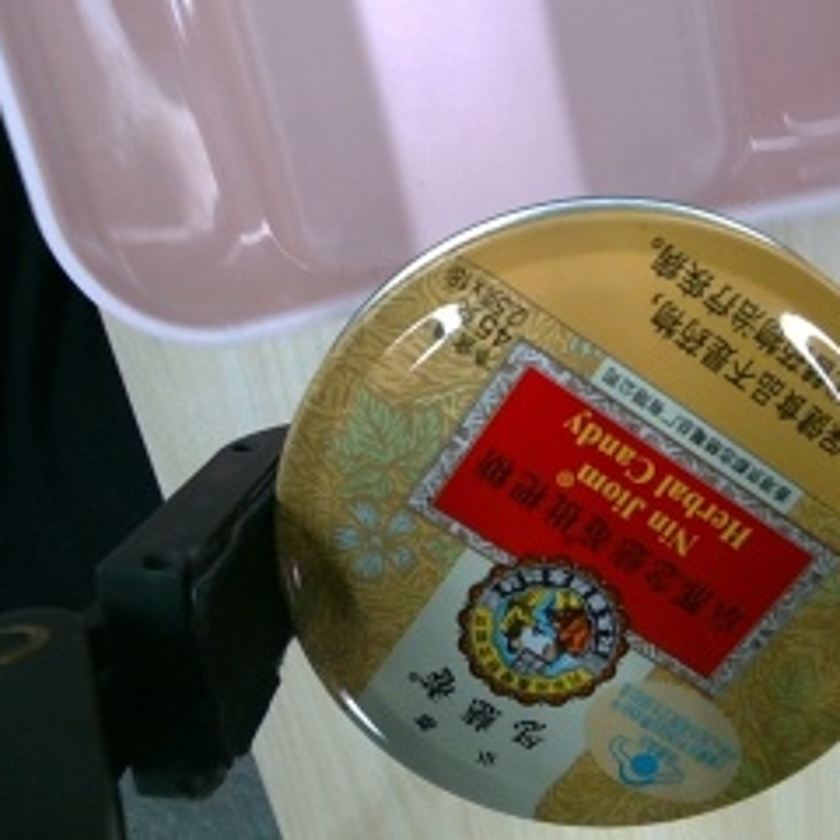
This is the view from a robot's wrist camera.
| the round candy tin grasp width (inches) | 2.4 |
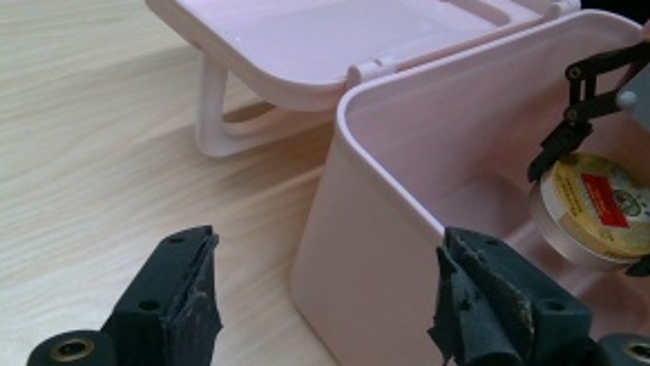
| the round tin grasp width (inches) | 2.6 |
